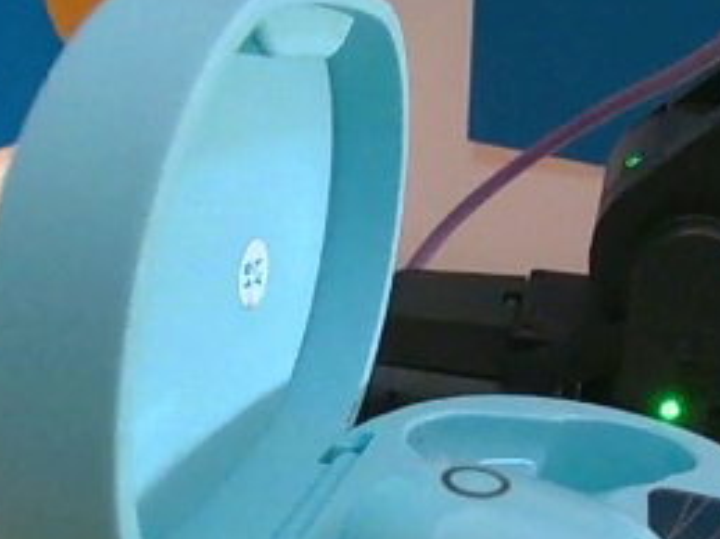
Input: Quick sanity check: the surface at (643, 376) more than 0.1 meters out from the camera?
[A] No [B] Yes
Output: B
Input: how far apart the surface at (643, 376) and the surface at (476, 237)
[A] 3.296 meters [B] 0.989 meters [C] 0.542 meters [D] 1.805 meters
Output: C
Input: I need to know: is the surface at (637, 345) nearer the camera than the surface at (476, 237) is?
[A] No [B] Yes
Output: B
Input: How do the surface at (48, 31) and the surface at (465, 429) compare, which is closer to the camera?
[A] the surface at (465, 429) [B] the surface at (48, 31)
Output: A
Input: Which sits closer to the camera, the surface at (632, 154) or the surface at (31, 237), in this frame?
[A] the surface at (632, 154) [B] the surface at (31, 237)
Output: B
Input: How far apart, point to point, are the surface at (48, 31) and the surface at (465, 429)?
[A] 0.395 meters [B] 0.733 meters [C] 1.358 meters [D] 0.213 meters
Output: B
